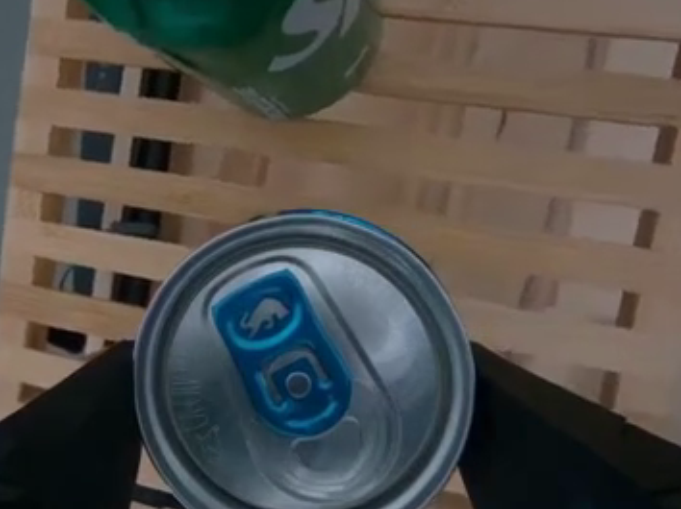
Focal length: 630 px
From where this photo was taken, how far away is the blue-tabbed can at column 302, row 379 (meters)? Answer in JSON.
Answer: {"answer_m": 0.096}
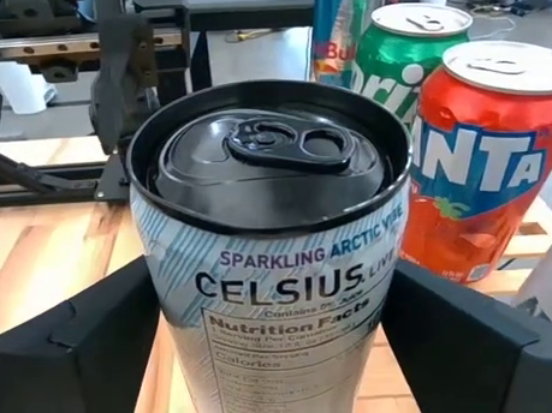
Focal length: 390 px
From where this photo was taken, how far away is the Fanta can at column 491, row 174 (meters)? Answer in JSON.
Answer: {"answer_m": 0.169}
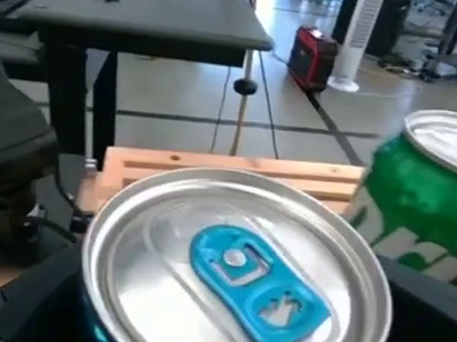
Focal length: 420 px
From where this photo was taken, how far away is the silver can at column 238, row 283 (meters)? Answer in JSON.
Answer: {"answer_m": 0.075}
